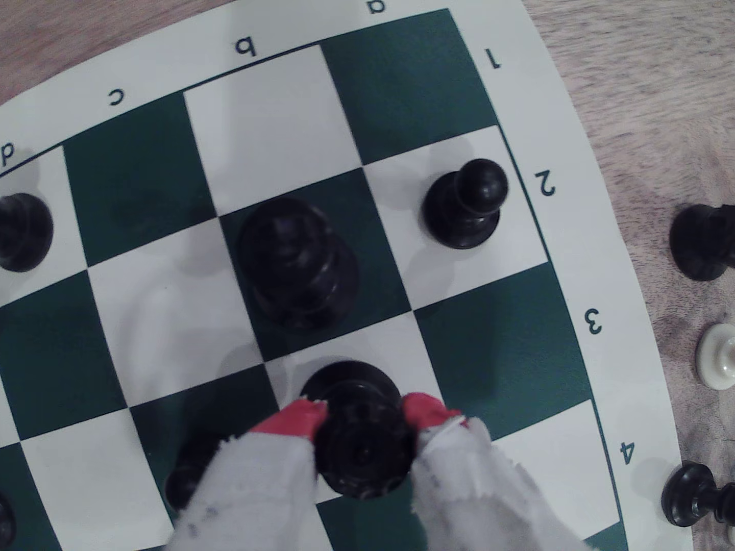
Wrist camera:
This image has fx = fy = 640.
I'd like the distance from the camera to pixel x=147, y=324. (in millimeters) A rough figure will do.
148 mm.
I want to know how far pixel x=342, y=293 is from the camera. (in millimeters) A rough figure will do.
139 mm.
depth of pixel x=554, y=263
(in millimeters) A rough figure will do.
152 mm.
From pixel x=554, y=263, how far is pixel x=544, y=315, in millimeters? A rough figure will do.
13 mm.
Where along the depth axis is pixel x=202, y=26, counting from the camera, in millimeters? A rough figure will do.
156 mm.
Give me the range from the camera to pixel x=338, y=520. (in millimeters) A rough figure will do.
144 mm.
